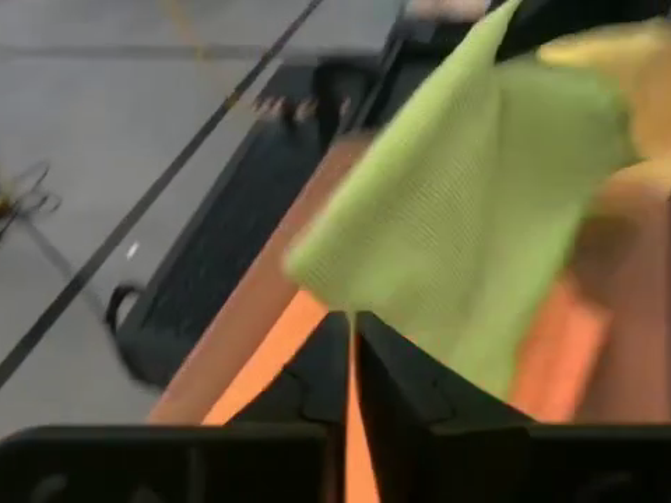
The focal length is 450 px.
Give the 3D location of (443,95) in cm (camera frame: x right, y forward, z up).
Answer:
(3.7, 15.9, 5.4)

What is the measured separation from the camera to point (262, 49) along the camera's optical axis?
2.66 metres

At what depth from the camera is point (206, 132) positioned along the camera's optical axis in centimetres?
216.5

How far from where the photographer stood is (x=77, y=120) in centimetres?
241.6

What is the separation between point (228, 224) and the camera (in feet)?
2.43

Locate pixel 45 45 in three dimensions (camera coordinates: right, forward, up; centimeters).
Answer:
(-216.9, 323.7, 154.2)

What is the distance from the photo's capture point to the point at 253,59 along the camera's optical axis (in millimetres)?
2600

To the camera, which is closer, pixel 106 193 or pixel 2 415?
pixel 2 415

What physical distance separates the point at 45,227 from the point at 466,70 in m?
2.12

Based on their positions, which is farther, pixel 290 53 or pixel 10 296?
pixel 290 53

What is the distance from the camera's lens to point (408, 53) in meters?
0.50

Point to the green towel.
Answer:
(473, 210)

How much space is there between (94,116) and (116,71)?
0.51 m

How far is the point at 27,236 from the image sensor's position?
6.064 ft

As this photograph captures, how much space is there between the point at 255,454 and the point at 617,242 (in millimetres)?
267

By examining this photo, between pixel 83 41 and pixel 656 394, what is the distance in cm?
390.7

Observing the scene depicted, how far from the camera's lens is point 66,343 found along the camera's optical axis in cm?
144.4

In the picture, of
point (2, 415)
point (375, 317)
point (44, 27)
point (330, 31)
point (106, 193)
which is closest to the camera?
point (375, 317)
